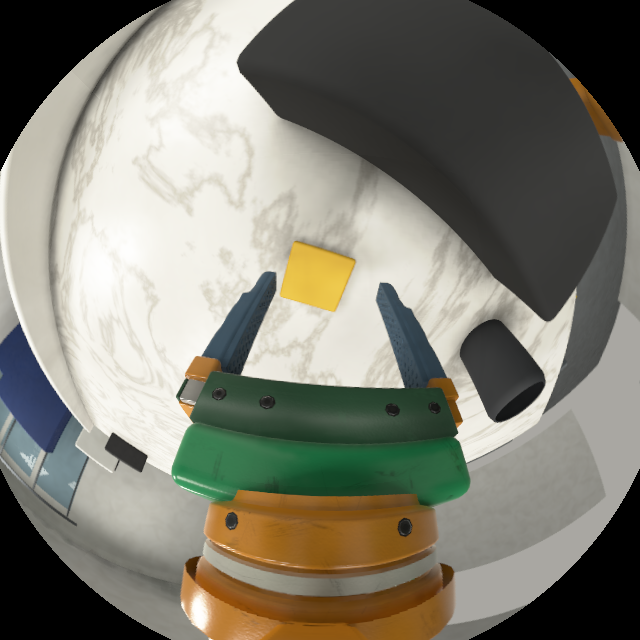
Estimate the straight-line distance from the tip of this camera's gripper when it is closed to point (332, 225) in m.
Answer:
0.057

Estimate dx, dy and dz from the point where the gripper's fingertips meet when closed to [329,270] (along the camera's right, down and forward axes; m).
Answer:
(0.003, -0.018, 0.025)

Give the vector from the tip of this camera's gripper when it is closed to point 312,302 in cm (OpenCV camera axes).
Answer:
(-1.3, 1.0, 4.5)

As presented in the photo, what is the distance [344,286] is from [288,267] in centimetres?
5.6

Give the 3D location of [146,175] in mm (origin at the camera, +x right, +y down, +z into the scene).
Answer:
(-186, -155, 135)

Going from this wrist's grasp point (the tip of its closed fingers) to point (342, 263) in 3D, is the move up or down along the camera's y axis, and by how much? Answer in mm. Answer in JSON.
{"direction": "up", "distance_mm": 24}

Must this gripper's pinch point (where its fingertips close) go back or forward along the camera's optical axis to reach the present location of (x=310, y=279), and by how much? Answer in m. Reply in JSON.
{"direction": "forward", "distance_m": 0.031}

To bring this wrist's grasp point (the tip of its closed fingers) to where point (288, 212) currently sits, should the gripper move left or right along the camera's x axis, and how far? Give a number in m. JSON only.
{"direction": "left", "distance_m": 0.034}

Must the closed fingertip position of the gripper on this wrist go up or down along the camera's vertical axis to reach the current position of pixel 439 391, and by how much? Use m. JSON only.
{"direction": "down", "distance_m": 0.052}

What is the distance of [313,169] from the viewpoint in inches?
5.75

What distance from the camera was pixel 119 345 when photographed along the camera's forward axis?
0.948 feet

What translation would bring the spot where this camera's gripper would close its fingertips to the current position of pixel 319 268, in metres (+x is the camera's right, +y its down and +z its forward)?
(-0.006, -0.020, 0.024)

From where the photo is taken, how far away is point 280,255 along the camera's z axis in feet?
0.631

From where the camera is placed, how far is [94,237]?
166 millimetres

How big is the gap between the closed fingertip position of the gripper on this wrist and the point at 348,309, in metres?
0.064

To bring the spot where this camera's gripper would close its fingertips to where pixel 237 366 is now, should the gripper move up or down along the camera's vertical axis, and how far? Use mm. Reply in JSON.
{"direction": "down", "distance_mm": 48}

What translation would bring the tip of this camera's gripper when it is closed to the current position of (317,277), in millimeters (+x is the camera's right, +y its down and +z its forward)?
(-8, -12, 30)

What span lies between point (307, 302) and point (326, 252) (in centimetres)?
5.5

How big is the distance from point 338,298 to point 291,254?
0.062 metres

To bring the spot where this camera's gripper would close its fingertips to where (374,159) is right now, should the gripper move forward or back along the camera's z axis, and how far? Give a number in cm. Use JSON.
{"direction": "back", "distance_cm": 4.9}
